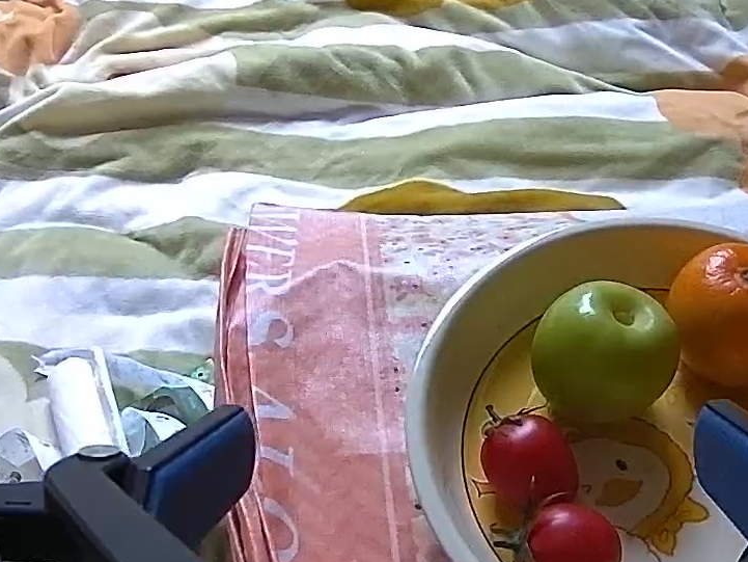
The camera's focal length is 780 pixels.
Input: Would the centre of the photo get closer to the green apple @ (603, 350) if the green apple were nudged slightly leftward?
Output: yes
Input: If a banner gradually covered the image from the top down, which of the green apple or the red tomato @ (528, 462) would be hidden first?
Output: the green apple
